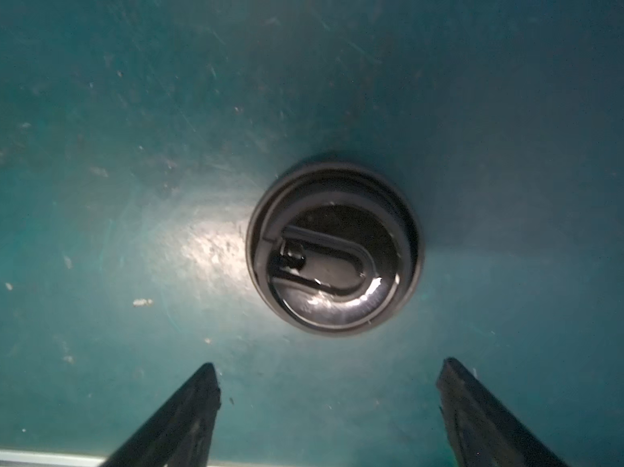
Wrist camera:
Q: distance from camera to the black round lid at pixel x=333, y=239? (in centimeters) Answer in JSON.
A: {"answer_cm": 12.4}
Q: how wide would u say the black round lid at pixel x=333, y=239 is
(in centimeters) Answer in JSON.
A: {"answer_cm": 8.4}
